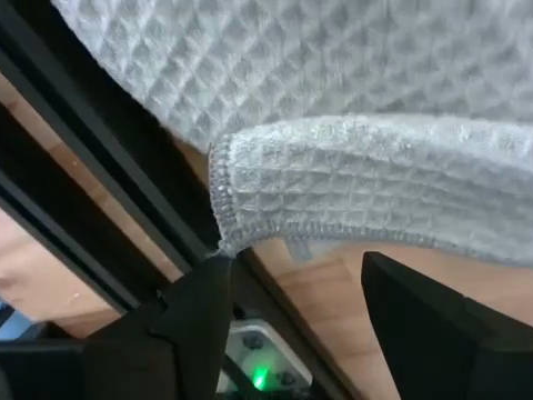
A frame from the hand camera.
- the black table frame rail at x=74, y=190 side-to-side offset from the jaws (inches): 3.6 to the left
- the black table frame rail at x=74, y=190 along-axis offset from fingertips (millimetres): 46
